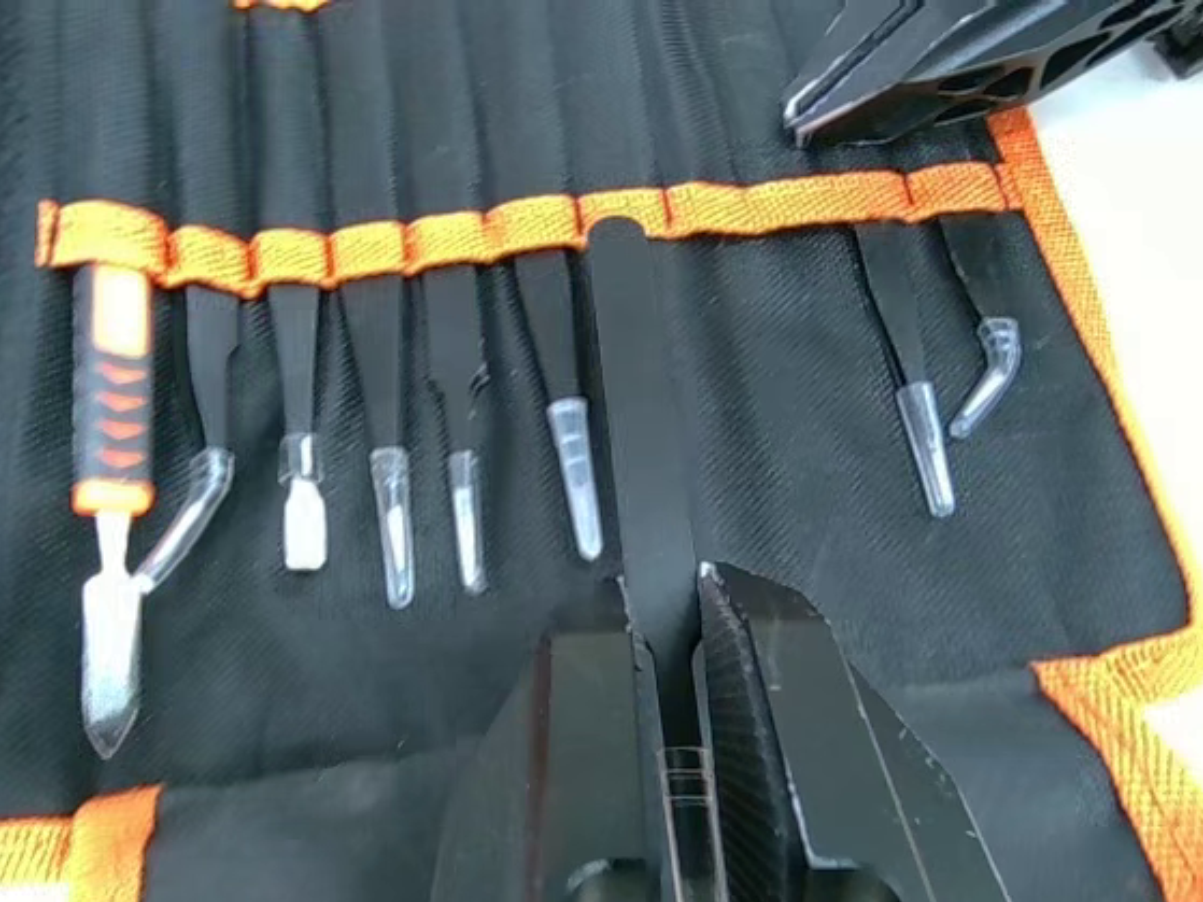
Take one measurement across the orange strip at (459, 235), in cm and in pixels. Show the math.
Actual size ≈ 17.0 cm
Edge pixels: (37, 254), (1000, 212)
Size in pixels = √((1000 − 37)² + (254 − 212)²) = 964 px
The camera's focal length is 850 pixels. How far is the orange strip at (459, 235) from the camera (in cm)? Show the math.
Distance = focal length × actual size ÷ size in pixels = 850 × 17.0 ÷ 964 = 15.0 cm
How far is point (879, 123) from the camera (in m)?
0.157
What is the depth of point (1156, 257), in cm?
15.7
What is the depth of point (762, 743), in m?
0.066
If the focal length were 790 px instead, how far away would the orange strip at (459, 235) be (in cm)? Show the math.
Distance = focal length × actual size ÷ size in pixels = 790 × 17.0 ÷ 964 = 13.9 cm
